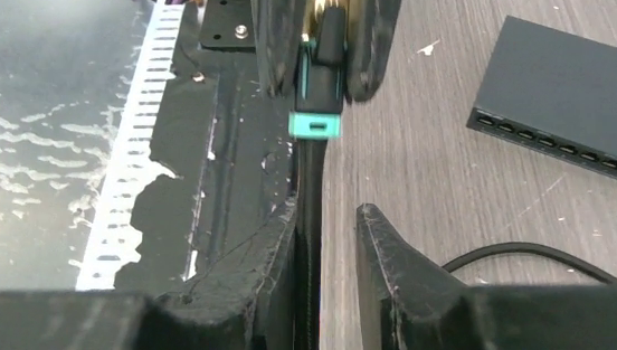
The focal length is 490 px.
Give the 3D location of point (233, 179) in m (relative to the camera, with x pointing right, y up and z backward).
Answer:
(-0.051, -0.003, -0.334)

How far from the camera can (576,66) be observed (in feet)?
1.106

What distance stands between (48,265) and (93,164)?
0.072 metres

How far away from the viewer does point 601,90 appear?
325mm

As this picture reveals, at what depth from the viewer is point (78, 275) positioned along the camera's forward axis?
305mm

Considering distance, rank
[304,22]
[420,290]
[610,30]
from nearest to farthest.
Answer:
1. [420,290]
2. [304,22]
3. [610,30]

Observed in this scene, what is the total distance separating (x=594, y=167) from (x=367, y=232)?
0.278 meters

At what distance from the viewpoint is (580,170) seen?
324mm

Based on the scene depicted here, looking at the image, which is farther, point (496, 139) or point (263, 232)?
point (496, 139)

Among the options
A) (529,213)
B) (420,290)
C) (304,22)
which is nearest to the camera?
(420,290)

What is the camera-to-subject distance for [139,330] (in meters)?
0.035

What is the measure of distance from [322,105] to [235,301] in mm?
49

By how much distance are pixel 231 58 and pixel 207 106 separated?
0.160 feet

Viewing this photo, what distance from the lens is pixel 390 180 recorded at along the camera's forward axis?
1.079 feet

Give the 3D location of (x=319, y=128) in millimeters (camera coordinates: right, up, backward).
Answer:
(3, 11, -109)

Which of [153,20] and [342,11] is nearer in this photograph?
[342,11]

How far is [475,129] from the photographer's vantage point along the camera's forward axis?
34.5 cm

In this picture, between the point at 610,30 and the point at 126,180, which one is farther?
the point at 610,30

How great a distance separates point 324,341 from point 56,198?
201mm

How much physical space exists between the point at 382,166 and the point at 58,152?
228 millimetres

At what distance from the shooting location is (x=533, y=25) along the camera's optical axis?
1.179ft

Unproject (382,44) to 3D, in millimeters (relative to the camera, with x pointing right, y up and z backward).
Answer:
(16, 28, -101)

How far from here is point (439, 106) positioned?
1.168ft
